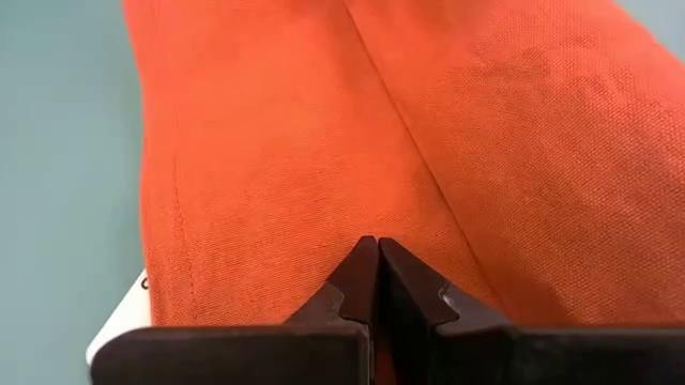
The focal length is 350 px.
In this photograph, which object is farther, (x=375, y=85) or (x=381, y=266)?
(x=375, y=85)

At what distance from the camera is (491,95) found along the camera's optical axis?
4.86 inches

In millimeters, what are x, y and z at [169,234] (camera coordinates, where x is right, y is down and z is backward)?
(-64, 15, -126)

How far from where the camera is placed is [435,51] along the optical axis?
13.7 cm

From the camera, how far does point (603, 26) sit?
11.7 cm

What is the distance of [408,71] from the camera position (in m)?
0.139

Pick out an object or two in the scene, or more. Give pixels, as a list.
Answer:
- white tag [119,320]

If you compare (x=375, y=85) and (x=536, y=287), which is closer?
(x=536, y=287)

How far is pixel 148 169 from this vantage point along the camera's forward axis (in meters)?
0.137

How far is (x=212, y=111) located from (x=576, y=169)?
0.446 feet

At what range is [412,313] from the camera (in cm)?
6.9

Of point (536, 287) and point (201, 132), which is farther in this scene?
point (201, 132)

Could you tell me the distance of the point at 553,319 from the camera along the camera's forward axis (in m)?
0.099

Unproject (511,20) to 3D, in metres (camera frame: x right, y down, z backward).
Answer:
(0.061, -0.065, -0.128)

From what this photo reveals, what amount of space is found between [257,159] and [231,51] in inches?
2.34

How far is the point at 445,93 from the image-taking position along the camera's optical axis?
0.427 feet

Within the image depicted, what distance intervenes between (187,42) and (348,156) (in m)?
0.099

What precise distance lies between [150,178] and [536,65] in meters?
0.149
